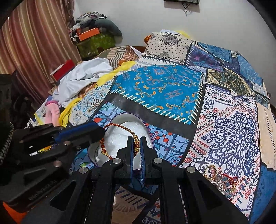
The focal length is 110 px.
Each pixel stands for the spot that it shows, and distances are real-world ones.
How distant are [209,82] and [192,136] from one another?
0.20 metres

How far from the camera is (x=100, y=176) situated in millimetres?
61

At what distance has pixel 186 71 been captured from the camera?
1.020 ft

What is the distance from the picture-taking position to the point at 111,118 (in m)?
0.22

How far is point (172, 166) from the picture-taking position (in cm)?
7.3

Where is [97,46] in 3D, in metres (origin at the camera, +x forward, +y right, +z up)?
(1.178, -0.504, 0.926)

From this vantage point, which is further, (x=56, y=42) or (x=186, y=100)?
(x=56, y=42)

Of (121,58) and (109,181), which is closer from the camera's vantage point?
(109,181)

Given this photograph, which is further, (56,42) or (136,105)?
(56,42)

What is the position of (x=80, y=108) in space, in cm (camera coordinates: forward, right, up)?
(29.6, -16.6, 1.6)

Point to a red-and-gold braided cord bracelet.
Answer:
(121, 125)

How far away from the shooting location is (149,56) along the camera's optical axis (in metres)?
0.48

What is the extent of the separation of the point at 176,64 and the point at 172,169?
0.46m

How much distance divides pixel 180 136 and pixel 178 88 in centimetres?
11.8

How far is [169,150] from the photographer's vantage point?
0.16m

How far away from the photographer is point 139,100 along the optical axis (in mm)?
227

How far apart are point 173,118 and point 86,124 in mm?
154

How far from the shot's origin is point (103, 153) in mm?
139
